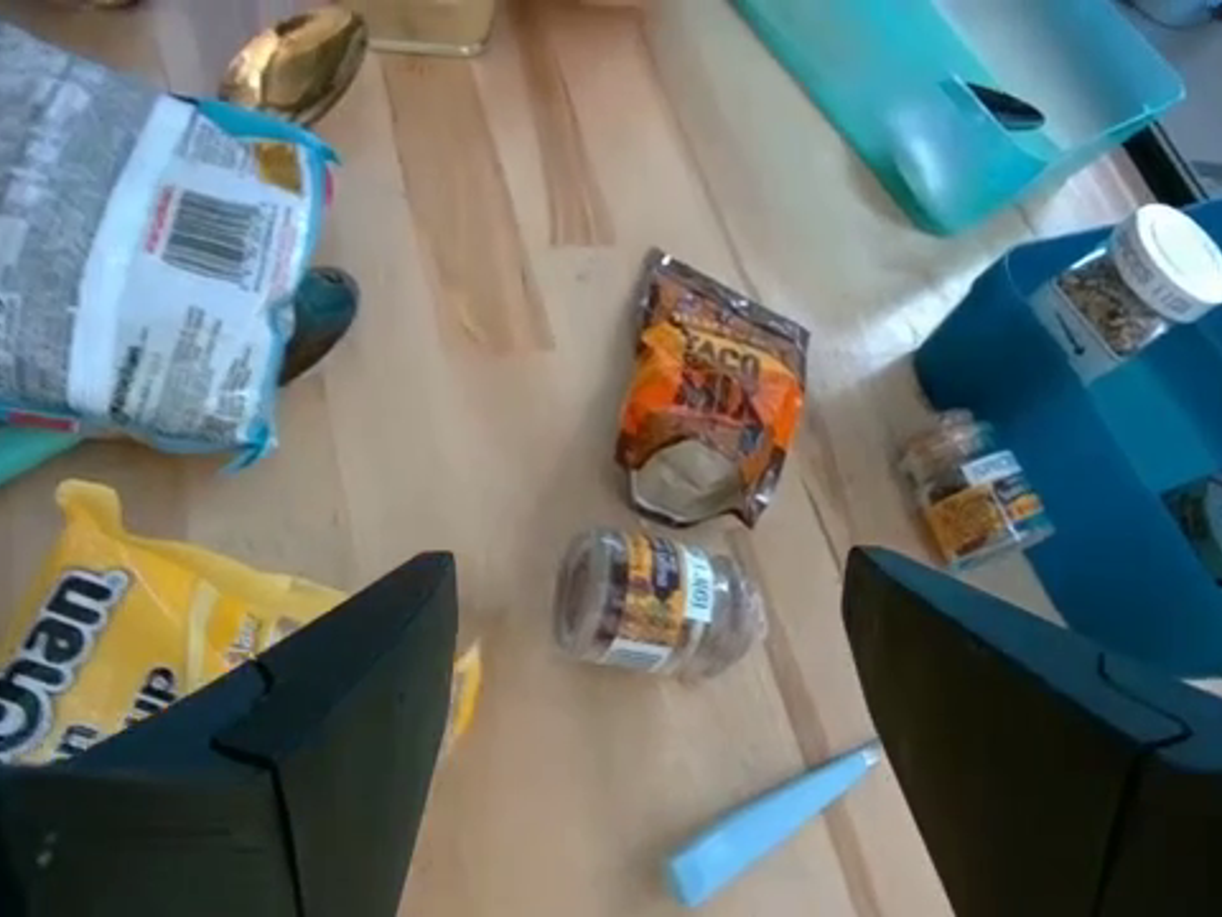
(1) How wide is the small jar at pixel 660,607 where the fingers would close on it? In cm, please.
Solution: The small jar at pixel 660,607: about 3.9 cm.
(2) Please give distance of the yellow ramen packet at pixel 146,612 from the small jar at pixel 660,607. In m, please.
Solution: I get 0.133 m.
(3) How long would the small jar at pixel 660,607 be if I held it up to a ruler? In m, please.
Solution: That's around 0.066 m.
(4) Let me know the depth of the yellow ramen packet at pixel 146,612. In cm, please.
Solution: Close to 19.0 cm.
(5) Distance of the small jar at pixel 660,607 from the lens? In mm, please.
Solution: About 241 mm from the camera.
